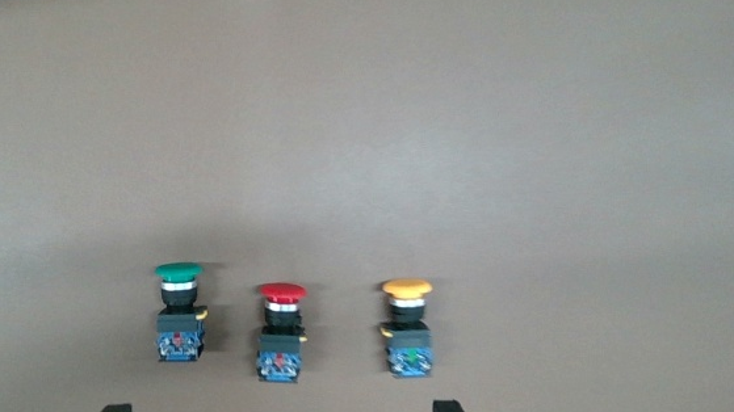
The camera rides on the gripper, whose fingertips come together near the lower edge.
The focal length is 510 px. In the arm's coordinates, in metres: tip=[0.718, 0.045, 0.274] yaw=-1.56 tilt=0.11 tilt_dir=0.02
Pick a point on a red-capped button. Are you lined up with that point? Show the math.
Red-capped button: at (277, 293)
Where the gripper would land: (301, 299)
Error right in the image ≈ -0.019 m
Error up in the image ≈ 0.005 m
Image right, in the arm's axes = (cos(yaw), sin(yaw)) = (cos(-1.56), sin(-1.56)) = (0.011, -1.000)
Image up, in the arm's axes = (-sin(yaw), cos(yaw)) = (1.000, 0.011)
Move = error right × image right + error up × image up = -0.019 × (0.011, -1.000) + 0.005 × (1.000, 0.011) = (0.005, 0.019) m
Goal = tip + move = (0.718, 0.045) + (0.005, 0.019) = (0.723, 0.064) m
Distance to move = √(0.005² + 0.019²) = 0.01965 m
Lined up (within 0.02 m)? 0.01965 < 0.02, so yes
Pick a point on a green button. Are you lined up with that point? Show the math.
Green button: at (184, 270)
Where the gripper would land: (301, 299)
Error right in the image ≈ -0.094 m
Error up in the image ≈ 0.025 m
Image right, in the arm's axes = (cos(yaw), sin(yaw)) = (cos(-1.56), sin(-1.56)) = (0.011, -1.000)
Image up, in the arm's axes = (-sin(yaw), cos(yaw)) = (1.000, 0.011)
Move = error right × image right + error up × image up = -0.094 × (0.011, -1.000) + 0.025 × (1.000, 0.011) = (0.024, 0.094) m
Goal = tip + move = (0.718, 0.045) + (0.024, 0.094) = (0.742, 0.139) m
Distance to move = √(0.024² + 0.094²) = 0.097 m
Lined up (within 0.02 m)? 0.097 ≥ 0.02, so no
